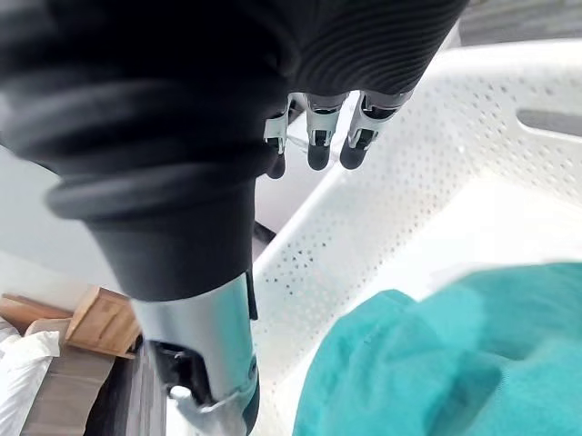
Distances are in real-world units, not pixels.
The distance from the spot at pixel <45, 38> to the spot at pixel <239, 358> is 7 centimeters.
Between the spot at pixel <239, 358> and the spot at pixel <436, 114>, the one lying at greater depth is the spot at pixel <436, 114>.
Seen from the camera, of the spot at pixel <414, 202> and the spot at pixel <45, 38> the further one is the spot at pixel <414, 202>.
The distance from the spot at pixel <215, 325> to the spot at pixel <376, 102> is 10 centimeters.
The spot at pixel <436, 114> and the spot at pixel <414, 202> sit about 8 centimeters from each other.
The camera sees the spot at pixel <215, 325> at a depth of 6 centimeters.
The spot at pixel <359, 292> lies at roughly 27 centimeters from the camera.
